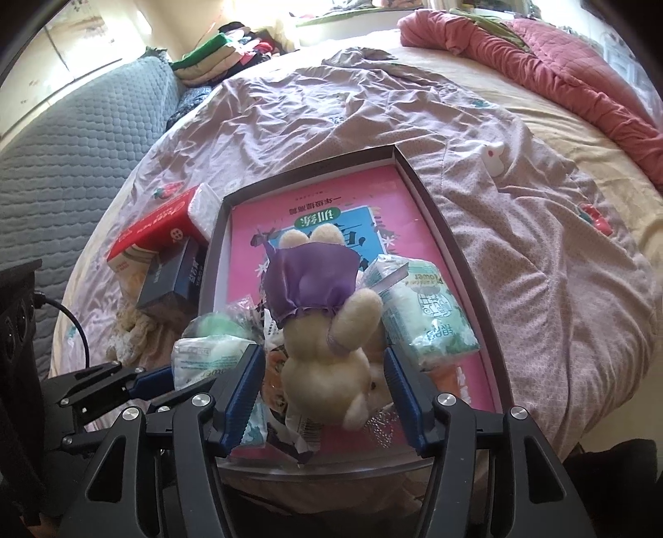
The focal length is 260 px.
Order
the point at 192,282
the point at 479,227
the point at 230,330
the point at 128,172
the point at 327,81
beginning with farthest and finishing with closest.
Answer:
the point at 128,172, the point at 327,81, the point at 192,282, the point at 479,227, the point at 230,330

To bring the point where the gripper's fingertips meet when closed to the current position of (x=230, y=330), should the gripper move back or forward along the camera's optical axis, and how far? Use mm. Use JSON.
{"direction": "forward", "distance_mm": 47}

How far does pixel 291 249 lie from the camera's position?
0.407 feet

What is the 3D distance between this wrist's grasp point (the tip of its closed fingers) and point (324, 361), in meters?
0.016

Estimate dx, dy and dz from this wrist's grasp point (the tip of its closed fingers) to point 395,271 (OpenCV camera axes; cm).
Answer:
(3.8, -4.3, 1.4)

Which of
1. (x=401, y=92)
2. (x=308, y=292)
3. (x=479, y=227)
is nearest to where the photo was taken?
(x=308, y=292)

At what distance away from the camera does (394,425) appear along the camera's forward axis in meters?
0.134

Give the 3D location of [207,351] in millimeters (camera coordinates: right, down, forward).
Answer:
(-72, 41, 138)

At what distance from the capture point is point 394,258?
151 millimetres

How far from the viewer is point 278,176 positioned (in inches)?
11.38

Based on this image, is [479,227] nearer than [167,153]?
Yes

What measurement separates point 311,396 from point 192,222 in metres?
0.220

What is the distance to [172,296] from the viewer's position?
0.209 meters

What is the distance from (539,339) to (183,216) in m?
0.352

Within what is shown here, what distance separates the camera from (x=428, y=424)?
0.217 ft

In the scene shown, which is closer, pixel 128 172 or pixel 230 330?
pixel 230 330

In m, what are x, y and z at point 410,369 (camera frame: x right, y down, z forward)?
(0.032, 0.033, 0.091)

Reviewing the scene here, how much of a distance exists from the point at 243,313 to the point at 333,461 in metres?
0.126

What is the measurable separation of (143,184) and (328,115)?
20.32 inches

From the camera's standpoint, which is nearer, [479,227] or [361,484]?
[361,484]

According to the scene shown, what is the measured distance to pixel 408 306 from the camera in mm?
135

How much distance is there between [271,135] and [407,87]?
12.56 inches

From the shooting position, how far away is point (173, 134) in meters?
0.576

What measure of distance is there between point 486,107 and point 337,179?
321 mm

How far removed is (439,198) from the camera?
0.239 metres

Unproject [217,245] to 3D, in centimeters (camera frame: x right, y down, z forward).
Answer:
(-12.3, -4.2, 26.6)

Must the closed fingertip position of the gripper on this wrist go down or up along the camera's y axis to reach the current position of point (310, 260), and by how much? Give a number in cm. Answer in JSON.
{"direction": "up", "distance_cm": 4.7}
